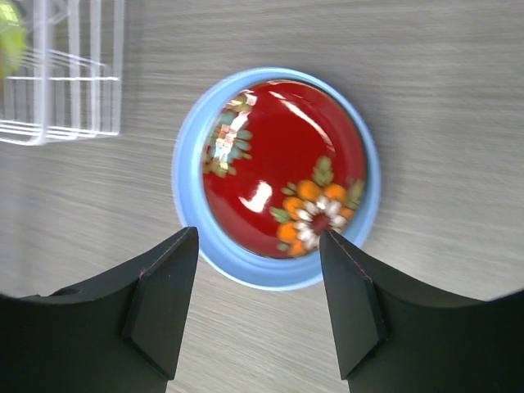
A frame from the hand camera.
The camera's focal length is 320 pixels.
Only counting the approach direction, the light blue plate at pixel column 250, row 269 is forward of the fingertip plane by 0.06 metres.
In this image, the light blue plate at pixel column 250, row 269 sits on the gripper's left.
